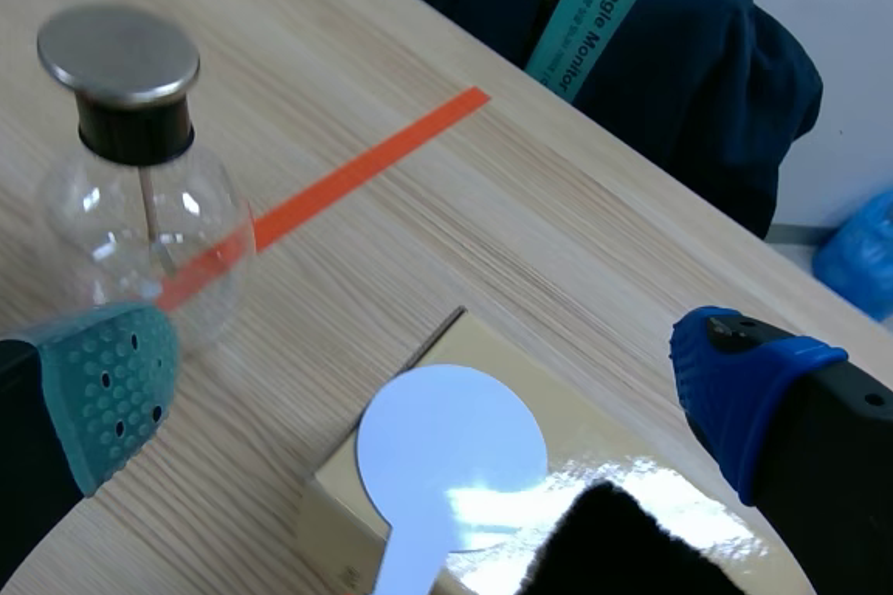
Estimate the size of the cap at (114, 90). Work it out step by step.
Physical size ≈ 5.4 cm
Endpoints: (109, 158), (122, 7)
Apparent size = √((122 − 109)² + (158 − 7)²) = 152 px
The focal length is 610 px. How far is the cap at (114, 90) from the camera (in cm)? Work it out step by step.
Depth = focal length × physical size / apparent size = 610 × 5.4 / 152 = 21.7 cm
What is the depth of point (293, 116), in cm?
43.4
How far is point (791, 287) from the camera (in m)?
0.50
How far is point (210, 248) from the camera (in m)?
0.27
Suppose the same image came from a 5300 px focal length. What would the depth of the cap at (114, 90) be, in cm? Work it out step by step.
Depth = focal length × physical size / apparent size = 5300 × 5.4 / 152 = 188.3 cm
